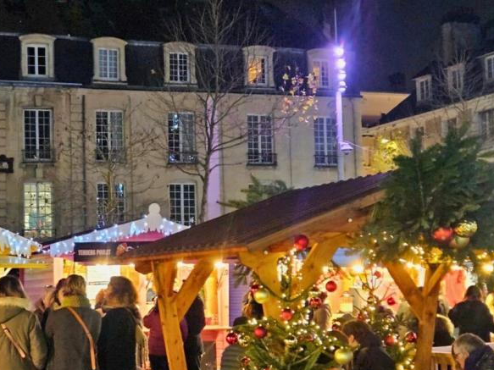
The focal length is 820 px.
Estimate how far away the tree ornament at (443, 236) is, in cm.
687.9
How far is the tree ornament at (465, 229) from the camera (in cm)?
686.7
